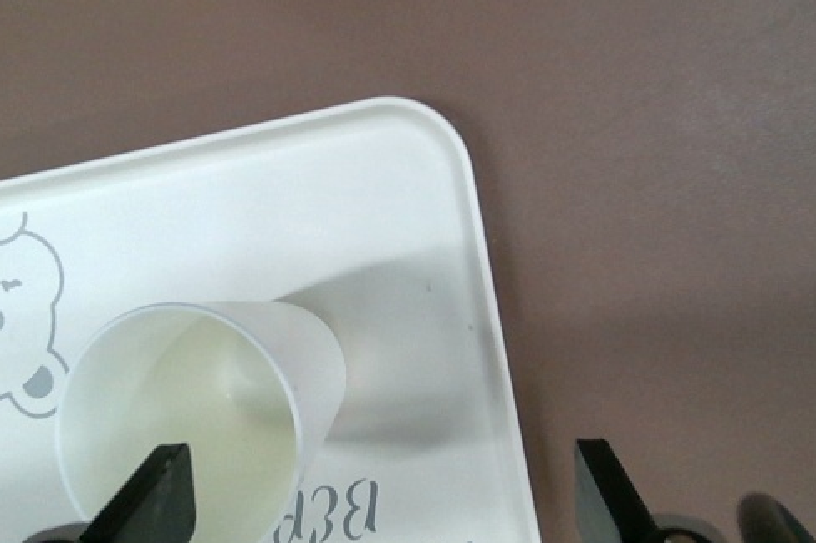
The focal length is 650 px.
<question>Pushing the cup at column 241, row 381 from its left side in the image, would it travel toward the middle or the edge of the photo?</question>
<answer>the middle</answer>
<question>If you had to nudge the cup at column 241, row 381 out of the gripper's reach, which direction, left or right, in the camera frame would you nudge it?</question>
<answer>left</answer>
